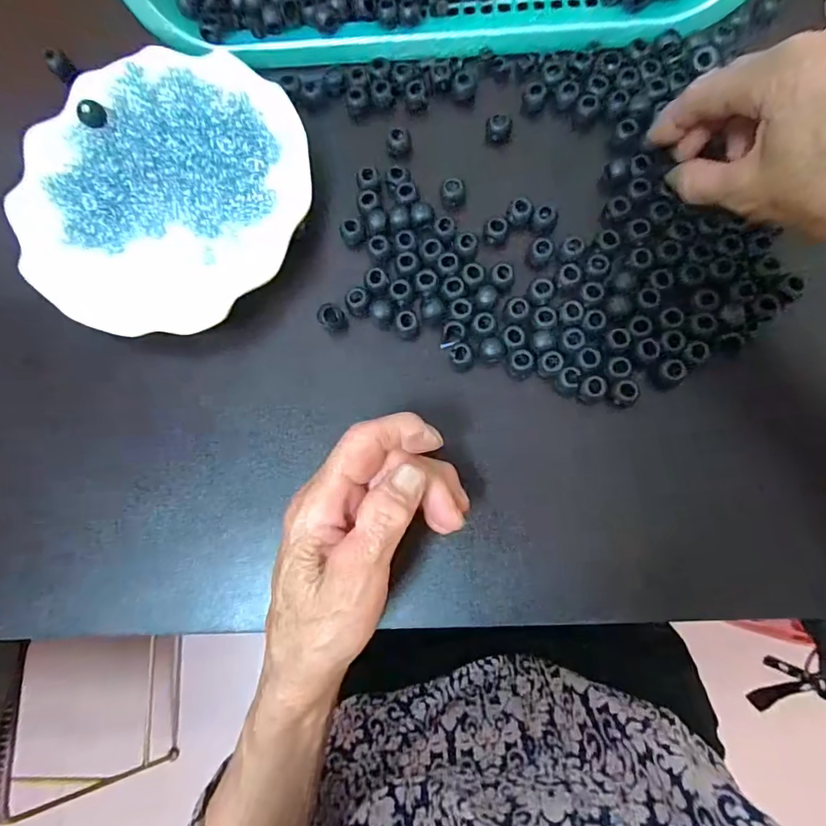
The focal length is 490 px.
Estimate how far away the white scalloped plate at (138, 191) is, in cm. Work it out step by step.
Edge pixels: (2, 200), (312, 199)
True size ≈ 19.1 cm
Apparent size = √((312 - 2)² + (200 - 199)²) = 310 px
Distance from the camera = focal length × true size / apparent size = 490 × 19.1 / 310 = 30.2 cm
